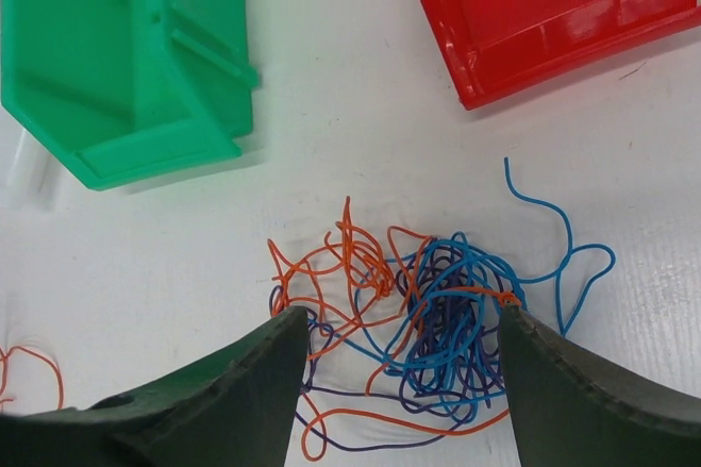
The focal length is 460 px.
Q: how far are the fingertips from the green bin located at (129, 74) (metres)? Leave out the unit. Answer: 0.307
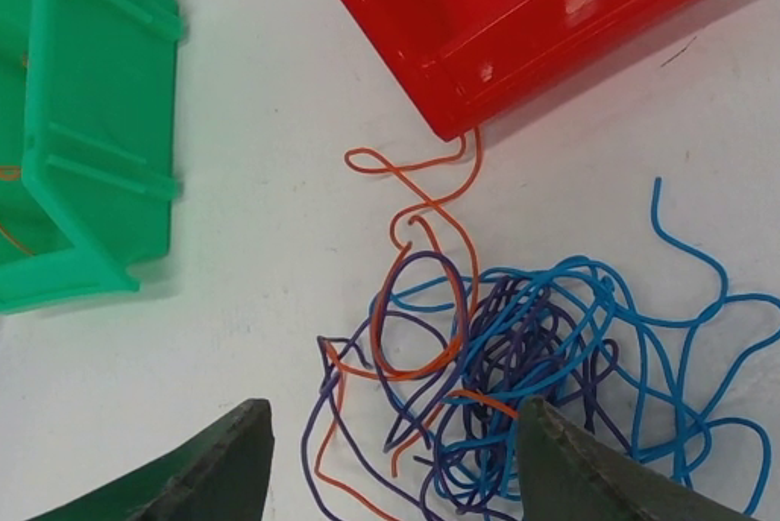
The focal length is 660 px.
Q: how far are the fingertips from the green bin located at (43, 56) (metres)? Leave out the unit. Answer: 0.241
